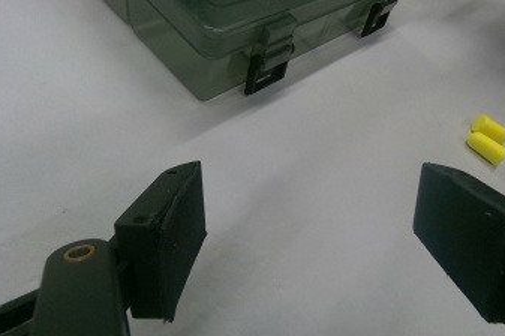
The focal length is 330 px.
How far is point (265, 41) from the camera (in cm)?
15.5
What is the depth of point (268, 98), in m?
0.187
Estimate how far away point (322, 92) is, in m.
0.203
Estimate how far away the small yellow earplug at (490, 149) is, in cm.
20.3
